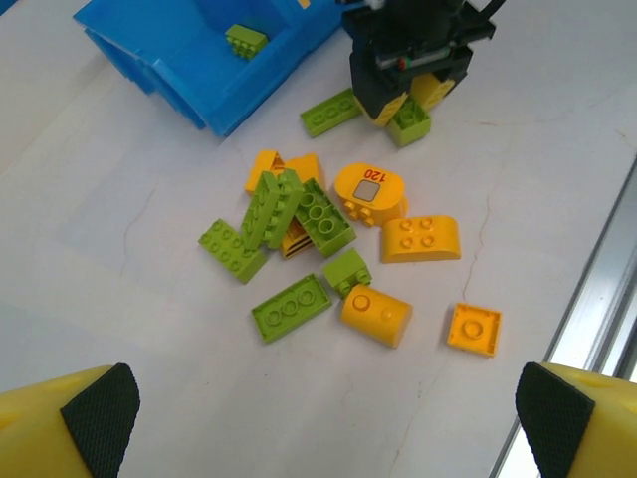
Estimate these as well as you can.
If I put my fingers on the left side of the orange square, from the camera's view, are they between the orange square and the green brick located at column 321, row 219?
yes

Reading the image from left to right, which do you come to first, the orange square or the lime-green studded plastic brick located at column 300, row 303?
the lime-green studded plastic brick

